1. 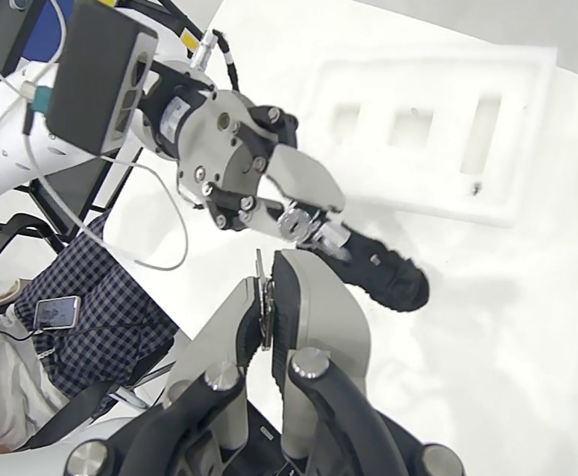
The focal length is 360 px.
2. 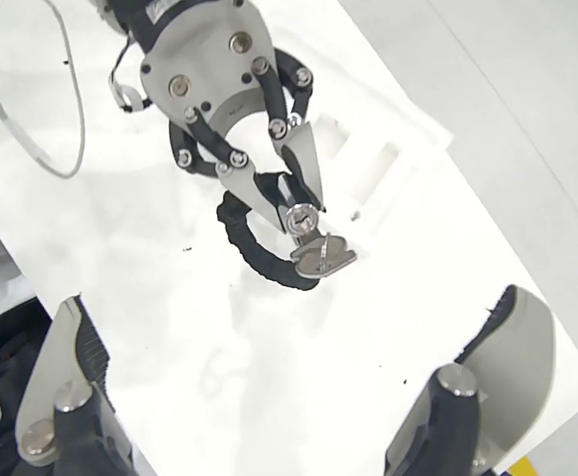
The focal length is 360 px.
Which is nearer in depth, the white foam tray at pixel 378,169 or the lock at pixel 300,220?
The lock is nearer the lens.
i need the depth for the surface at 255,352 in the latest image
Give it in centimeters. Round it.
It's roughly 49 centimetres from the lens.
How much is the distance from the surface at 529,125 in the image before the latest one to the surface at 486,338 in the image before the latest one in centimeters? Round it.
Best guess: 26 centimetres.
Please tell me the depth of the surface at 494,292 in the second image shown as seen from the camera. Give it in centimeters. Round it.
53 centimetres.
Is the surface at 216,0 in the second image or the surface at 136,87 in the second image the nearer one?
Closer: the surface at 216,0 in the second image
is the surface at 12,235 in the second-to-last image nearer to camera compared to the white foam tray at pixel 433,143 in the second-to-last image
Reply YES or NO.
NO
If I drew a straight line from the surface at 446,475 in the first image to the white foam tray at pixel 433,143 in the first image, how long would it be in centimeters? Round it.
Best guess: 46 centimetres.
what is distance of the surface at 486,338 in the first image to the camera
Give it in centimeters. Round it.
The surface at 486,338 in the first image sits about 42 centimetres away.
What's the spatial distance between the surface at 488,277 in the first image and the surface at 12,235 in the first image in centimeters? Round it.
106 centimetres
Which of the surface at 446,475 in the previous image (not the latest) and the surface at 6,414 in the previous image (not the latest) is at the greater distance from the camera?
The surface at 6,414 in the previous image (not the latest) sits farther back.
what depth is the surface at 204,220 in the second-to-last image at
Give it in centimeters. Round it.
The depth is 63 centimetres.
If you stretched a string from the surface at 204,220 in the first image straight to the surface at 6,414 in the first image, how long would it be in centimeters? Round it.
roughly 63 centimetres
